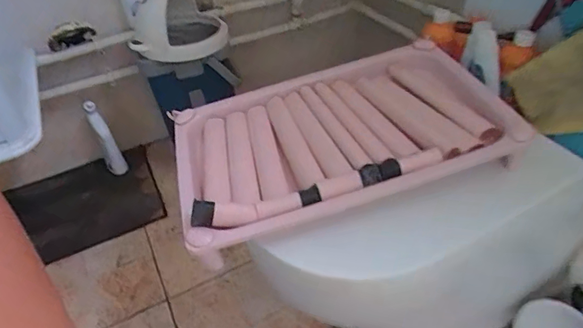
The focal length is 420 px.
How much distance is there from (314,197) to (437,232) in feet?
0.475

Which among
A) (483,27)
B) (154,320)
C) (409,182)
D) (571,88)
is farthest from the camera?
(154,320)

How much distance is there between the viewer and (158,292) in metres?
0.959

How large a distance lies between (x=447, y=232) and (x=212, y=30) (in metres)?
0.808

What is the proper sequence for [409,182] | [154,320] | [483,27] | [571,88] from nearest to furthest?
[409,182]
[571,88]
[483,27]
[154,320]

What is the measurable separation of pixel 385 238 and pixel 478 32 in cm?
36.3

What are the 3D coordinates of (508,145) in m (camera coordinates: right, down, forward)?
(0.256, -0.022, 0.493)

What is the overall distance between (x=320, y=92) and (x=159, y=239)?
0.646m

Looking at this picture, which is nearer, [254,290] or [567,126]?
[567,126]

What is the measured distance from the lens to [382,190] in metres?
0.490

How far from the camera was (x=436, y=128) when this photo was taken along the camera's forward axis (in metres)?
0.543

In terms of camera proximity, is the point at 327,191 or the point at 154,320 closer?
the point at 327,191

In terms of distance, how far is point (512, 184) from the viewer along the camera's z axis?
1.581 feet

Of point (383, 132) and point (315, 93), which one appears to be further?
point (315, 93)

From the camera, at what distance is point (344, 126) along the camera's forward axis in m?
0.584

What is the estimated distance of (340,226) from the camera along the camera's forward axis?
1.589 feet

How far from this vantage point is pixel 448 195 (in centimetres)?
48.7

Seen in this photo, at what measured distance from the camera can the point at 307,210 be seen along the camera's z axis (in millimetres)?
486

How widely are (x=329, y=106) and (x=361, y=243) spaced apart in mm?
226

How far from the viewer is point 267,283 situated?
36.42 inches

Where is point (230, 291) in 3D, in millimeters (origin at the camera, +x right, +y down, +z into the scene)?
(-137, 288, 941)

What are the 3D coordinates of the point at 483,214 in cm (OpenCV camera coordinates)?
(21.8, 5.7, 47.4)

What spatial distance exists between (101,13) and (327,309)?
88.8cm
